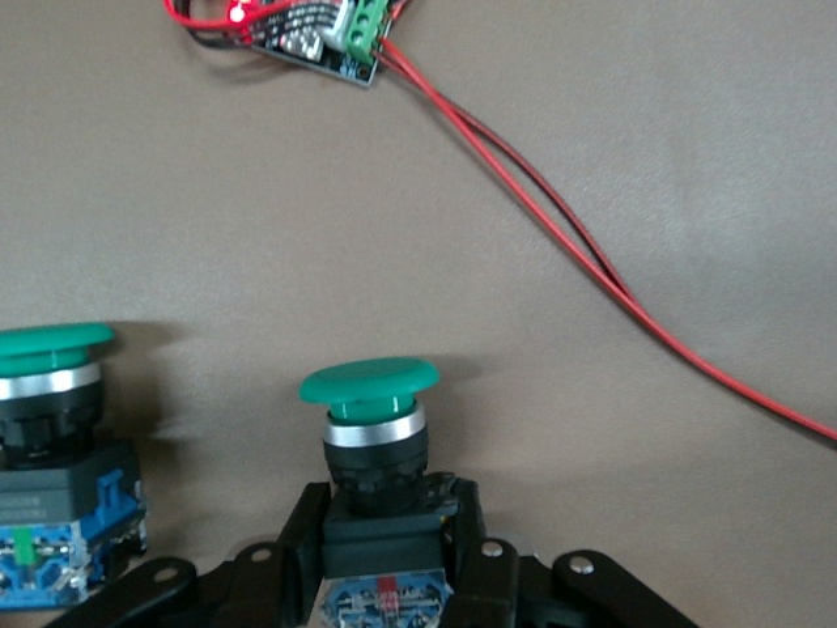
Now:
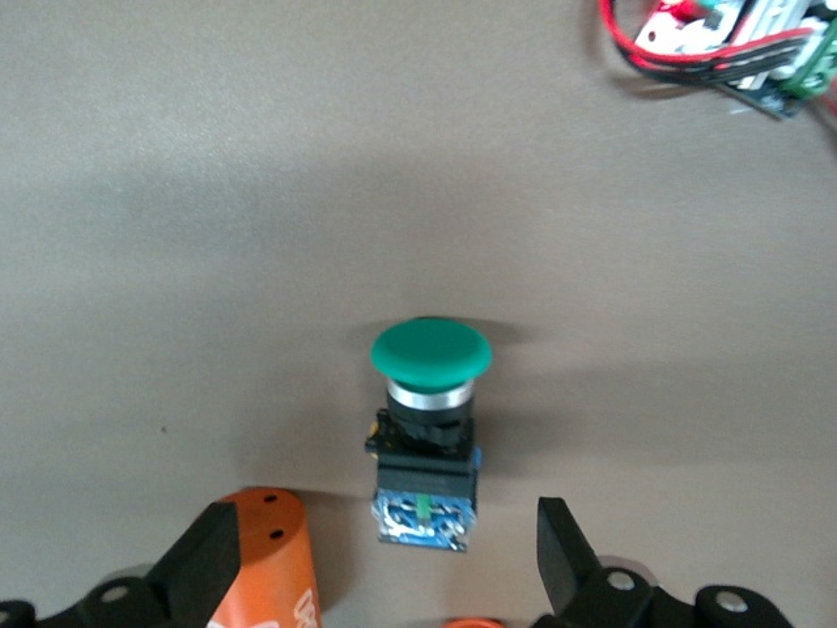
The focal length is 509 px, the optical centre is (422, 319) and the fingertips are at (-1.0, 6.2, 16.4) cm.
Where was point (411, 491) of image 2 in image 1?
[4, 523]
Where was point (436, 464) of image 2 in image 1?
[27, 477]
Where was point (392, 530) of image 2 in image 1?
out of view
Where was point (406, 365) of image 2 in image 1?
out of view
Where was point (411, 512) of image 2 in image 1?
[8, 557]
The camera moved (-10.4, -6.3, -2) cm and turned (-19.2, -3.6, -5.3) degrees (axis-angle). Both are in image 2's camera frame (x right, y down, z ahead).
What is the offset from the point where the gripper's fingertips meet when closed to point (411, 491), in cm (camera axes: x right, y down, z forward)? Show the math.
In image 1: (4, 523)
Lens distortion: small
With the camera's turn undone = (4, 523) rotated by (19.2, 3.6, 5.3) degrees = (69, 305)
Shift in x = 69 - 411 = -342 px
Pixels from centre = 69 - 422 = -353 px
Depth = (focal length * move right - pixels from centre * move ahead) / shift = (509 * (-10.4) - (-353) * (-2)) / (-342) = (-5293.6 - 706) / (-342) = -5999.6 / (-342) = 17.5 cm
Right of the camera = (x - centre x) * depth / focal length = (411 - 422) * 17.5 / 509 = -0.4 cm
Down from the camera = (y - centre y) * depth / focal length = (491 - 319) * 17.5 / 509 = 5.9 cm
From the fingertips = (right, down, depth) - fingertips = (-0.4, 5.9, 17.5) - (-1.0, 6.2, 16.4) = (0.6, -0.3, 1.1) cm
If I closed now, would that point be between the fingertips? maybe
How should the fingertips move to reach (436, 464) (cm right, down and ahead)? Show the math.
In image 1: (27, 477)
Lens distortion: small
With the camera's turn undone = (27, 477) rotated by (19.2, 3.6, 5.3) degrees = (83, 266)
Shift in x = 83 - 436 = -353 px
Pixels from centre = 83 - 422 = -339 px
Depth = (focal length * move right - pixels from centre * move ahead) / shift = (509 * (-10.4) - (-339) * (-2)) / (-353) = (-5293.6 - 678) / (-353) = -5971.6 / (-353) = 16.9 cm
Right of the camera = (x - centre x) * depth / focal length = (436 - 422) * 16.9 / 509 = 0.5 cm
Down from the camera = (y - centre y) * depth / focal length = (464 - 319) * 16.9 / 509 = 4.8 cm
From the fingertips = (right, down, depth) - fingertips = (0.5, 4.8, 16.9) - (-1.0, 6.2, 16.4) = (1.5, -1.4, 0.5) cm
If I closed now, would that point be between the fingertips? maybe
